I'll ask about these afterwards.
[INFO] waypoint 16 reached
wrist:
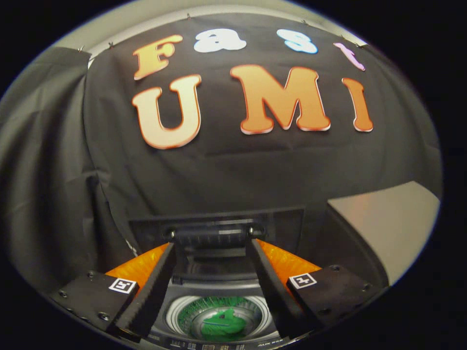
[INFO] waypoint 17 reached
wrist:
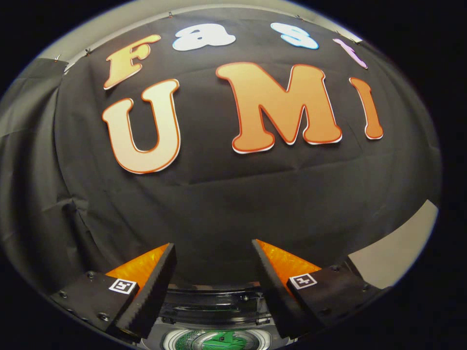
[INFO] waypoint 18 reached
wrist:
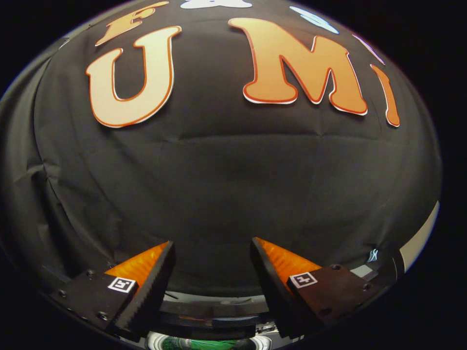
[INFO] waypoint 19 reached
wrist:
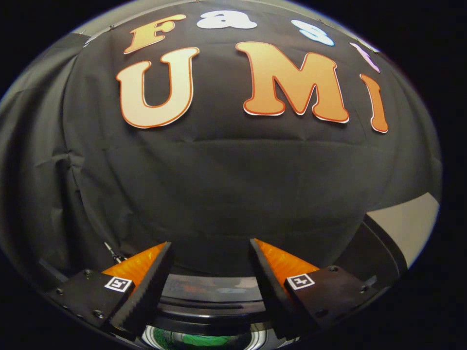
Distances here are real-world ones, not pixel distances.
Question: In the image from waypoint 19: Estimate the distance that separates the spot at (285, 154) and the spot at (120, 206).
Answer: 66.2 centimetres

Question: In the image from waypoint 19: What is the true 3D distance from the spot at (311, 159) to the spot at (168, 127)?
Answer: 45.5 centimetres

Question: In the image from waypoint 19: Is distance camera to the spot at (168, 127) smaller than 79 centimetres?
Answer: yes

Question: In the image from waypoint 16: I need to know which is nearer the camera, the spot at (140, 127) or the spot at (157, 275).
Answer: the spot at (157, 275)

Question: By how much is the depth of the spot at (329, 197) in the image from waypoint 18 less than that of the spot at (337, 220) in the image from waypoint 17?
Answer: 9.2 centimetres

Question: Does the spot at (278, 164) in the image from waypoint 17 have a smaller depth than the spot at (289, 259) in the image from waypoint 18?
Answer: no

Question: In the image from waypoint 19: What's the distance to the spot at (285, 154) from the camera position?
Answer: 44.6 centimetres

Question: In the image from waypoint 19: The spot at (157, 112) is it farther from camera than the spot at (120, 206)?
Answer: no

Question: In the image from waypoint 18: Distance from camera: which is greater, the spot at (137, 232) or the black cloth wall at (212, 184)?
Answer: the spot at (137, 232)

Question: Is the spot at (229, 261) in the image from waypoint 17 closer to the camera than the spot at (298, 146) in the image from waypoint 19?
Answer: no

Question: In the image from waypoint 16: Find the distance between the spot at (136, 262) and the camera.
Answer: 8.7 centimetres

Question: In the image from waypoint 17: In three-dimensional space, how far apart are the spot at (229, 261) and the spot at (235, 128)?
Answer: 53.5 centimetres

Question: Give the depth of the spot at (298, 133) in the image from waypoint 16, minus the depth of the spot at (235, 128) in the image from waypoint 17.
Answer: 11.9 centimetres

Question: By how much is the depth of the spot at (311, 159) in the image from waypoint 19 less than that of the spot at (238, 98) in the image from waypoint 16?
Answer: 7.8 centimetres

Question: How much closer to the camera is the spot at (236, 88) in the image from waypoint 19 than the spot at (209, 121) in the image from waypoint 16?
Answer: 15.5 centimetres

